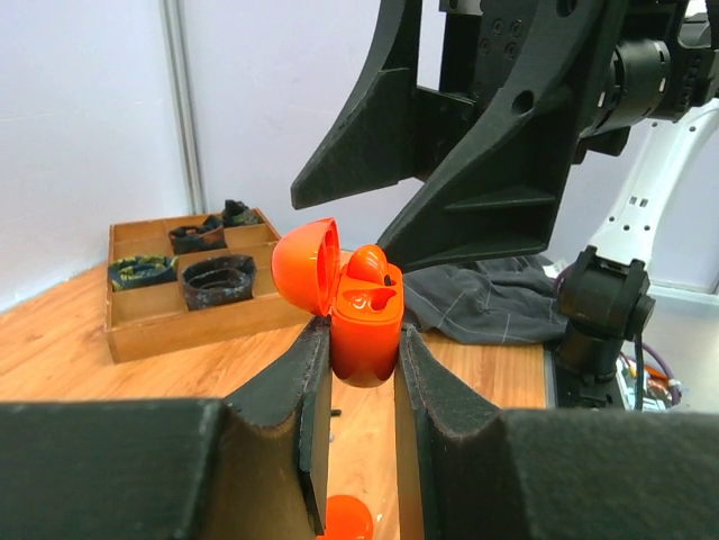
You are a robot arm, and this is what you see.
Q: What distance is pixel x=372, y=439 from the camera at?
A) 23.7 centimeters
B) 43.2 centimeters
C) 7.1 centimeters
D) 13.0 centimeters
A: B
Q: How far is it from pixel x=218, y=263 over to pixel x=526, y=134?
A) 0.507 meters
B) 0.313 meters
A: A
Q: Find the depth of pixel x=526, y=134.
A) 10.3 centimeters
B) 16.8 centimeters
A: B
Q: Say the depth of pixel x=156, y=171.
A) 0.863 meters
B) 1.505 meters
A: A
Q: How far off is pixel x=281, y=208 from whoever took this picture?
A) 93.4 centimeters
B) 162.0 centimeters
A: A
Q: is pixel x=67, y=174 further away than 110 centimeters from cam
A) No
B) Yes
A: A
